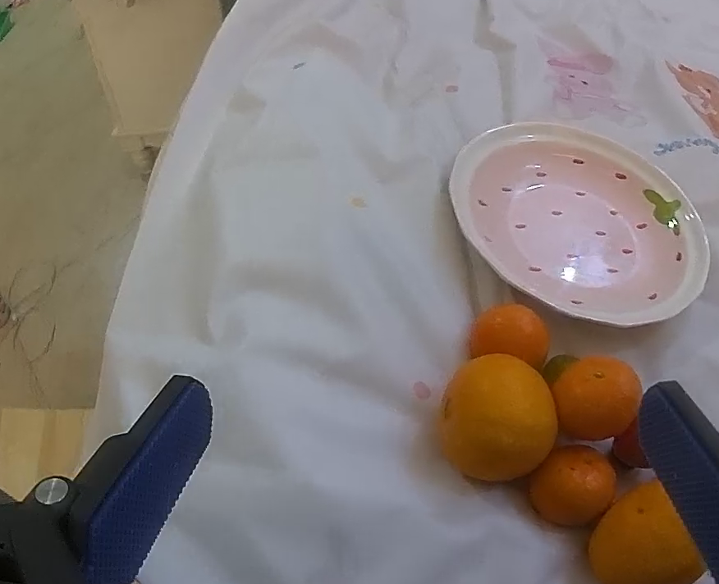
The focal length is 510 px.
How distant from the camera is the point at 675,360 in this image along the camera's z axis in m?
0.270

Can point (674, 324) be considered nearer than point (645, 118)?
Yes

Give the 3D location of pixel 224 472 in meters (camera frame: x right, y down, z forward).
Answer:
(-0.066, 0.087, 0.225)

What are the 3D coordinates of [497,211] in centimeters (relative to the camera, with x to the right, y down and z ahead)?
(9.8, -5.7, 34.8)

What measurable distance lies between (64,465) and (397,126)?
1.963 feet

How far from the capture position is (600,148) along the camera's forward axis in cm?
37.6

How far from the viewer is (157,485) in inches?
3.51

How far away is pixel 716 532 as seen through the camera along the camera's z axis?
0.064 m

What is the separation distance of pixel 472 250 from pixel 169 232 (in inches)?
8.39

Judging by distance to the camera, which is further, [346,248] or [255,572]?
[346,248]

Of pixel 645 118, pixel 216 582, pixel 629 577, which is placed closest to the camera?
pixel 629 577

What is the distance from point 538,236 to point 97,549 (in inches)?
13.01

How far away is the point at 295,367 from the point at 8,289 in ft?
3.263

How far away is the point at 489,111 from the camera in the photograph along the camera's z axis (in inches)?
16.01

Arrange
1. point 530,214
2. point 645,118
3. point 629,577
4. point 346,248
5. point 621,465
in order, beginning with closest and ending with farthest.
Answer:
point 629,577, point 621,465, point 346,248, point 530,214, point 645,118

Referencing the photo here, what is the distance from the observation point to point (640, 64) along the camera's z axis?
0.467m

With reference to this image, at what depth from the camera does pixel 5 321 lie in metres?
0.873

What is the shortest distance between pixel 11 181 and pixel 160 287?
3.860 ft

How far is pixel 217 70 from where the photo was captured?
0.417m

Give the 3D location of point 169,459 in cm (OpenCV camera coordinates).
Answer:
(-3.9, 3.5, 9.5)

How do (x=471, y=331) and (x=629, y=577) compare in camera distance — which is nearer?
(x=629, y=577)

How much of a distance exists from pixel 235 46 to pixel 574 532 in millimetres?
463

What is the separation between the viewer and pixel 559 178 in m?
0.375
